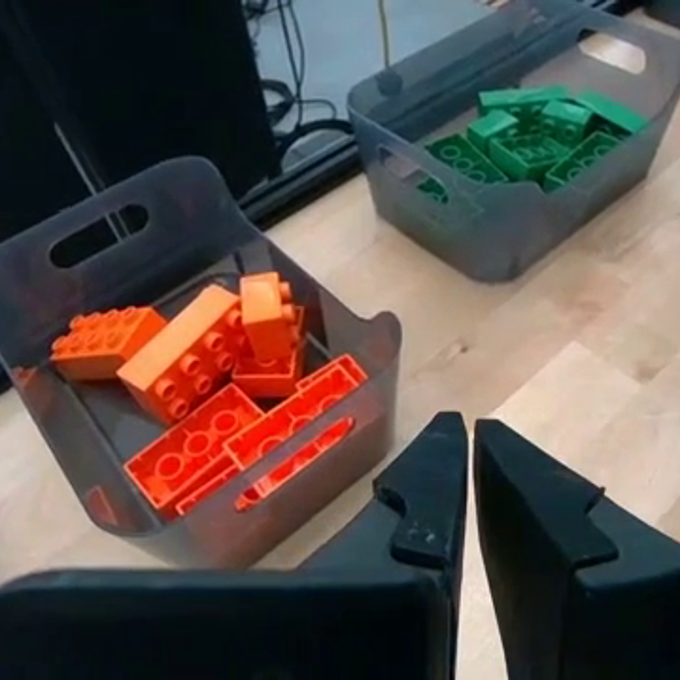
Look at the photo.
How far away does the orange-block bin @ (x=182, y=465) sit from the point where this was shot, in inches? 11.2
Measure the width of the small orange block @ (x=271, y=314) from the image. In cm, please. 2.4
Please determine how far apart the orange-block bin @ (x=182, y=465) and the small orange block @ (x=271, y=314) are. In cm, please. 8.2
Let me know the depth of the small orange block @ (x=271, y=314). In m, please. 0.297
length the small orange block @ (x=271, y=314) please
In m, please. 0.043
